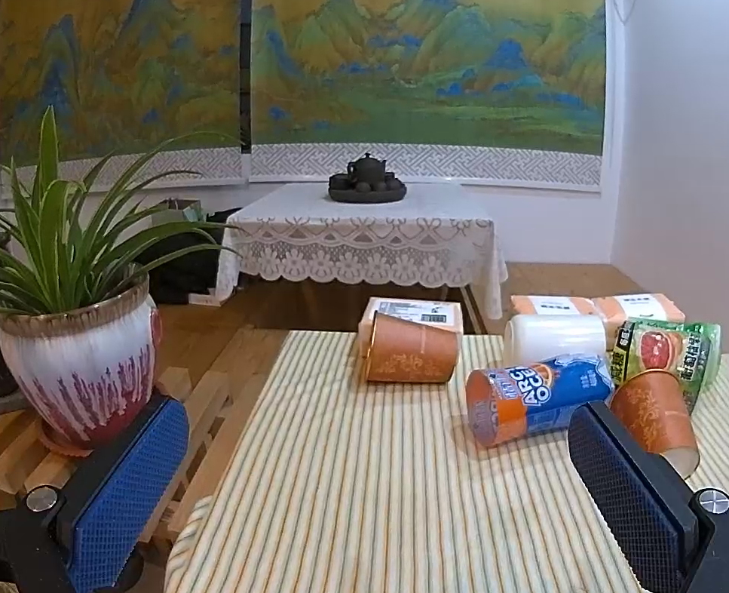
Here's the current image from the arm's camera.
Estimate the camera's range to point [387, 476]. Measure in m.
0.35
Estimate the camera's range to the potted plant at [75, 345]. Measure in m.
0.31
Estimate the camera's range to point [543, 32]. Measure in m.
1.54
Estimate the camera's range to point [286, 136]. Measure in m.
1.78
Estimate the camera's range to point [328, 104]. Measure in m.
1.72
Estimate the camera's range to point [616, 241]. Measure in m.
1.81
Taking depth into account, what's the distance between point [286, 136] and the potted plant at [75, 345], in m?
1.62
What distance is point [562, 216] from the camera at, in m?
1.83
